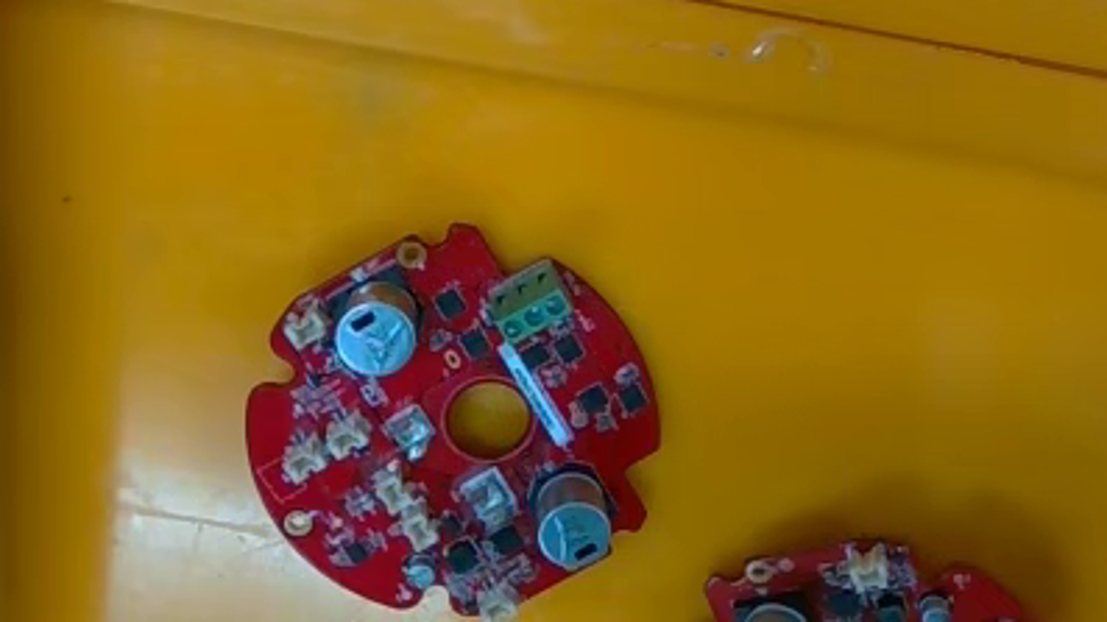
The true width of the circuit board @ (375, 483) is 0.090 m.
